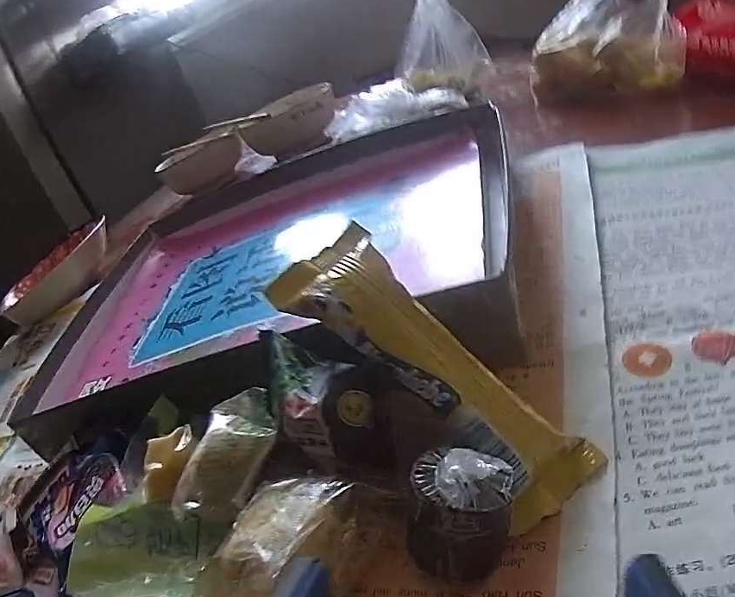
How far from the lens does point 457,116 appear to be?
353mm

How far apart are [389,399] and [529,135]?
0.993ft

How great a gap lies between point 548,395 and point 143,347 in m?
0.255

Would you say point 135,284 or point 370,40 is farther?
point 370,40

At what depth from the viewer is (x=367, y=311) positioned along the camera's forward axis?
154mm

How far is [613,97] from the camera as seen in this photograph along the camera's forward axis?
15.92 inches

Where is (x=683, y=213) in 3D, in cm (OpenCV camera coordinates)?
(15.4, -5.1, 23.3)

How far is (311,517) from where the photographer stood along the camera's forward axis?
0.131m

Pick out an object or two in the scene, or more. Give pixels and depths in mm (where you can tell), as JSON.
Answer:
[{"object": "polished wood table", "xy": [702, 108], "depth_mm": 339}, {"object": "clear bags", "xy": [607, 39]}]

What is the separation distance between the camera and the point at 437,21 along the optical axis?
0.509 m

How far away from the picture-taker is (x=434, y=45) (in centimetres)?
52.4

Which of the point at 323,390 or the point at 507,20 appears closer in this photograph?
the point at 323,390

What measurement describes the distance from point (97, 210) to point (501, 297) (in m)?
1.080

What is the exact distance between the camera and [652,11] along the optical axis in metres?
0.367

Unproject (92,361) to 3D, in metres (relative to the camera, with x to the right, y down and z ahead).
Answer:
(-0.198, 0.032, 0.343)

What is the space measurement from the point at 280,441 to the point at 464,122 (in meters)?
0.264

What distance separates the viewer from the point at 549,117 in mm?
404

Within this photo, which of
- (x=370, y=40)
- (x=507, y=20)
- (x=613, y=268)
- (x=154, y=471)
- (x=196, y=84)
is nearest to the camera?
(x=154, y=471)
